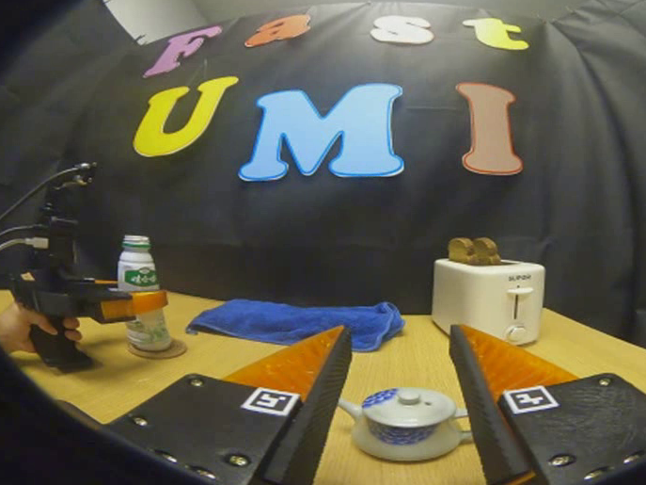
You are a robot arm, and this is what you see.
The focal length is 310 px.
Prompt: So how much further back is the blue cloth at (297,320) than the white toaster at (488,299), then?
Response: I'd say 4.8 in.

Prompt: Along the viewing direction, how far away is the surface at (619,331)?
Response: I'd say 16.5 in.

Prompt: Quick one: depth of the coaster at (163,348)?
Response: The camera is 14.0 in from the coaster at (163,348).

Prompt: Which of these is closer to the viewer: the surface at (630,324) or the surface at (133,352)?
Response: That's the surface at (133,352).

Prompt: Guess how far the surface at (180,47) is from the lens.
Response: The depth is 31.7 in.

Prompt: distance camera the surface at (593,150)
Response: 18.6 in or so.

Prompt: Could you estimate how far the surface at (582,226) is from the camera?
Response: The camera is 19.7 in from the surface at (582,226).

